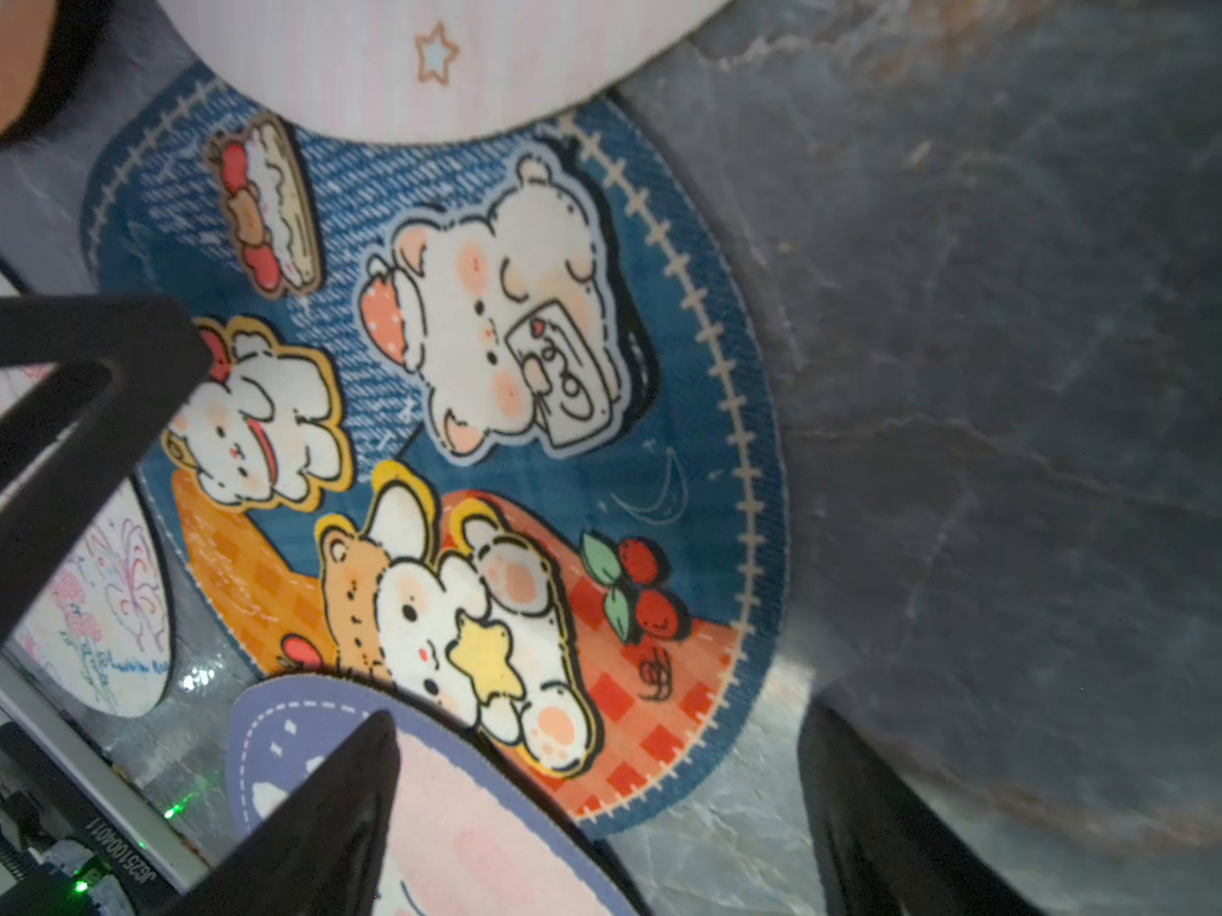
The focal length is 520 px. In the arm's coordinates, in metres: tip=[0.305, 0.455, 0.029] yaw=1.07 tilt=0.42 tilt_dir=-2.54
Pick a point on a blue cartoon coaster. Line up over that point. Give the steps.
Blue cartoon coaster: pixel (463, 476)
Going straight down, the gripper lands at: (620, 700)
Offset right in the picture ≈ -0.034 m
Offset up in the picture ≈ 0.042 m
Picture right, in the arm's axes = (cos(yaw), sin(yaw)) = (cos(1.07), sin(1.07)) = (0.480, 0.877)
Picture up, in the arm's axes = (-sin(yaw), cos(yaw)) = (-0.877, 0.480)
Move = offset right × picture right + offset up × picture up = -0.034 × (0.480, 0.877) + 0.042 × (-0.877, 0.480) = (-0.053, -0.010) m
New position = tip + move = (0.305, 0.455) + (-0.053, -0.010) = (0.252, 0.445) m
Distance to move = √((-0.053)² + (-0.010)²) = 0.054 m
Lined up already (within 0.02 m)? 0.054 ≥ 0.02, so no
